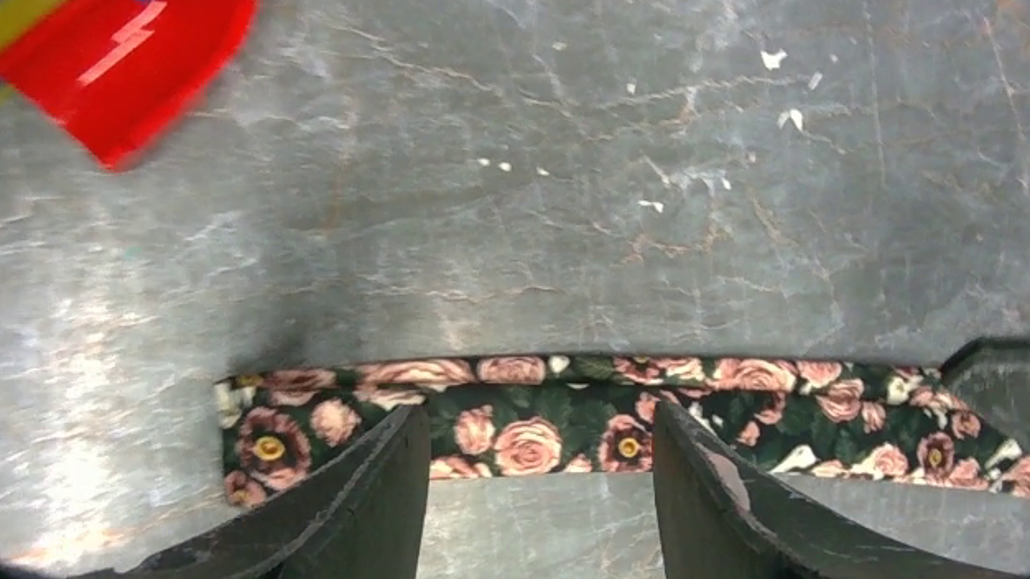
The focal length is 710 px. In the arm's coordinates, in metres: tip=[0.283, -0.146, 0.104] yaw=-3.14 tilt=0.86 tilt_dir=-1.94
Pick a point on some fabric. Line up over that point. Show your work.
Fabric: at (548, 413)
Going straight down, the gripper lands at: (433, 366)
Gap right in the picture ≈ 0.038 m
Gap up in the picture ≈ -0.018 m
Picture right, in the arm's axes = (cos(yaw), sin(yaw)) = (cos(-3.14), sin(-3.14)) = (-1.000, -0.002)
Picture up, in the arm's axes = (-sin(yaw), cos(yaw)) = (0.002, -1.000)
Move = gap right * picture right + gap up * picture up = 0.038 * (-1.000, -0.002) + (-0.018) * (0.002, -1.000) = (-0.038, 0.018) m
New position = tip + move = (0.283, -0.146) + (-0.038, 0.018) = (0.245, -0.128) m
Length of the move = sqrt((-0.038)^2 + 0.018^2) = 0.042 m
Already lined up (within 0.02 m)? 0.042 >= 0.02, so no
